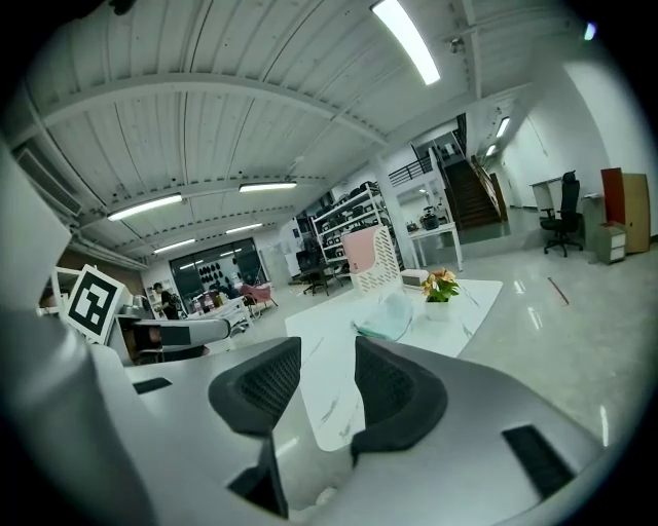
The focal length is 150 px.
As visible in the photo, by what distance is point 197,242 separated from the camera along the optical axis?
12.650 feet

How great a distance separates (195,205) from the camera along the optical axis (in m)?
2.588

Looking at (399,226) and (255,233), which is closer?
(399,226)

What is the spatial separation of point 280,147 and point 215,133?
1081mm

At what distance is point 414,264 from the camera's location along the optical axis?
2844 mm

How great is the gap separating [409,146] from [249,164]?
14.709ft

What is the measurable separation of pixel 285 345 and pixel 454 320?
1.532 ft

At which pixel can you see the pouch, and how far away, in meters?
[387,316], 0.464 meters

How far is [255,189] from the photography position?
2.571 meters

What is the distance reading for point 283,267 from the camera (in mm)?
4729

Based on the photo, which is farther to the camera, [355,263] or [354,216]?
[354,216]

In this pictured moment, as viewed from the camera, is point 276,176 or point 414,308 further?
point 276,176

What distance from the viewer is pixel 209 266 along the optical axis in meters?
4.008

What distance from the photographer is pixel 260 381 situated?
0.065 m

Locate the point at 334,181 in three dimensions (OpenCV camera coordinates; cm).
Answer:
(20.4, -209.7, 385.8)

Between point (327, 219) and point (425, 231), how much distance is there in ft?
8.325

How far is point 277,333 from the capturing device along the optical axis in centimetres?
216.7

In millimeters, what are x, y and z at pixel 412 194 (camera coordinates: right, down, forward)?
(2633, -2012, 4204)
